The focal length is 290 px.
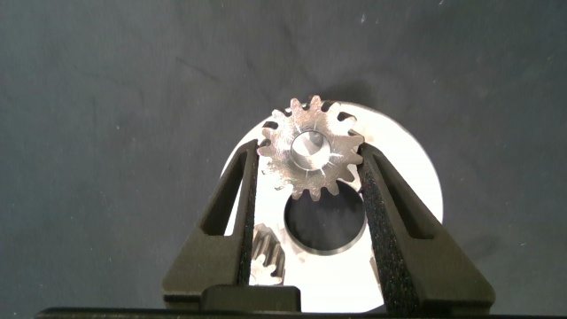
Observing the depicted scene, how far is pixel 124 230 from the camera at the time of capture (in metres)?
0.197

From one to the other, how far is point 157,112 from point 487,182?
0.688 ft

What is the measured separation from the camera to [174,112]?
181 mm

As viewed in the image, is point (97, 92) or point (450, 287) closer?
point (450, 287)

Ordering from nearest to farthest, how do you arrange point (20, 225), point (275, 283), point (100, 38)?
point (275, 283) → point (100, 38) → point (20, 225)

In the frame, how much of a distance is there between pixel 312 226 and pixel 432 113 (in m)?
0.100

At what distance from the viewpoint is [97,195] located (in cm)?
19.4

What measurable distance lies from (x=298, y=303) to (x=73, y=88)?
0.201 m

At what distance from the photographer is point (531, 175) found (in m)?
0.171

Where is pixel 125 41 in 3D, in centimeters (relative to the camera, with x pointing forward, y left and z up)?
(17.7, 9.8, 7.3)

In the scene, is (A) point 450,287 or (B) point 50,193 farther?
(B) point 50,193

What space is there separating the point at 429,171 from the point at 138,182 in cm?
18.4

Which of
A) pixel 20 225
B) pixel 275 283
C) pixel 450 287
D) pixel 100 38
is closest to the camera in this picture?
pixel 450 287

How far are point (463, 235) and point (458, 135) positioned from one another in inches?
2.51

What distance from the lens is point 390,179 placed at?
0.326 feet

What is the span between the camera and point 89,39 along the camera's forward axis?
0.179m

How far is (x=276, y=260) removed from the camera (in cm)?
16.4

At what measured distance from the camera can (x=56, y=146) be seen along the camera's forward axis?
191 millimetres

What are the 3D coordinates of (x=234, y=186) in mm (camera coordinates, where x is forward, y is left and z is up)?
(98, 17, -9)

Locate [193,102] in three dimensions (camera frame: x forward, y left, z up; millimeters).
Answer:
(180, 56, 36)

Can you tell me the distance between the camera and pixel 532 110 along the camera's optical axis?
0.544 feet

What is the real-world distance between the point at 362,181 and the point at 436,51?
0.348 ft
